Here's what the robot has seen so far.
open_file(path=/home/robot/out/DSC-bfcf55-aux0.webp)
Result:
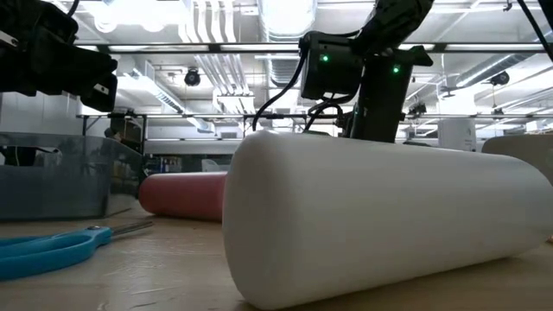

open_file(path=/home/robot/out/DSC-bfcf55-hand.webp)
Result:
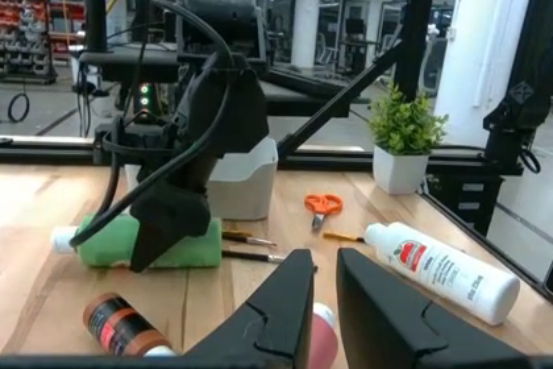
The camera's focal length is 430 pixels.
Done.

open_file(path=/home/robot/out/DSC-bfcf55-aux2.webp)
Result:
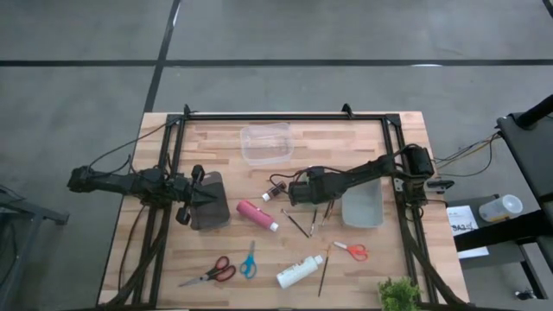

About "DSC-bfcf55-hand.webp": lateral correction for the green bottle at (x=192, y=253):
10.1 centimeters to the left
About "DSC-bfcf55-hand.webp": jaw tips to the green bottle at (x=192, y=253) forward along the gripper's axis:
26.6 centimeters
